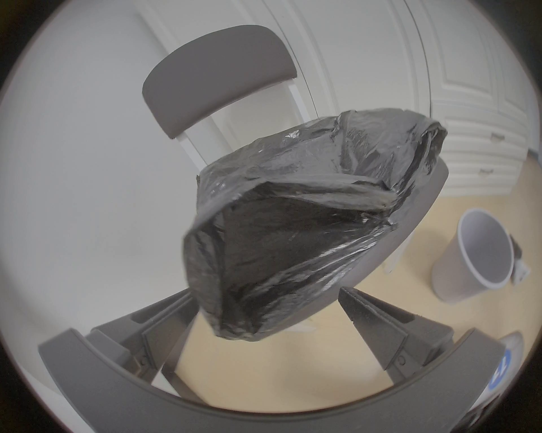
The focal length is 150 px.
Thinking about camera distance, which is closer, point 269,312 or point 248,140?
point 269,312

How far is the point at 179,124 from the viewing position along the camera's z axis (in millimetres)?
275

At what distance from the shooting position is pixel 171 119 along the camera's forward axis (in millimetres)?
262

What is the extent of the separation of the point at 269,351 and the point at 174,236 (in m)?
0.614

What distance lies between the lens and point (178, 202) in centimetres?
61.4

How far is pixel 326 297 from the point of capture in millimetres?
113

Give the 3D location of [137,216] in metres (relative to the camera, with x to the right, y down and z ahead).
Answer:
(-0.518, 0.000, 0.449)

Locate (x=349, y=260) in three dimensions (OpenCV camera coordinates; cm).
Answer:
(6.6, 3.7, 11.0)

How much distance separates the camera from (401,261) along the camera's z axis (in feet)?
1.366

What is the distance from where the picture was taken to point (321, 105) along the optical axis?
0.392 metres

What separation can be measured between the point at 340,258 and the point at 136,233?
0.666m

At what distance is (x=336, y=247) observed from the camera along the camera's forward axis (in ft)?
0.360

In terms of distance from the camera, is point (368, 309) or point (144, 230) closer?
point (368, 309)

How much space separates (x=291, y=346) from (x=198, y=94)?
0.781 metres

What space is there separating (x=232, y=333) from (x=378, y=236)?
143 millimetres

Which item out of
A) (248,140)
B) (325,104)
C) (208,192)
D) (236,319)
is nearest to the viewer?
(236,319)

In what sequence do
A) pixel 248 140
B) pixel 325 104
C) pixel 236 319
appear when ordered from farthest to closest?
pixel 248 140
pixel 325 104
pixel 236 319

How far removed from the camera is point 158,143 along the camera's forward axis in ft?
1.653

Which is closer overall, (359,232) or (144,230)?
(359,232)

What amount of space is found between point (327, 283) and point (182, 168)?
76.1 centimetres

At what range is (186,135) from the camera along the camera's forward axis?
1.022 ft

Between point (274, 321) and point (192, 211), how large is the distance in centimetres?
70.8

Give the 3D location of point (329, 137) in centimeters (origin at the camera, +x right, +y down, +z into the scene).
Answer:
(11.4, -15.5, 25.4)
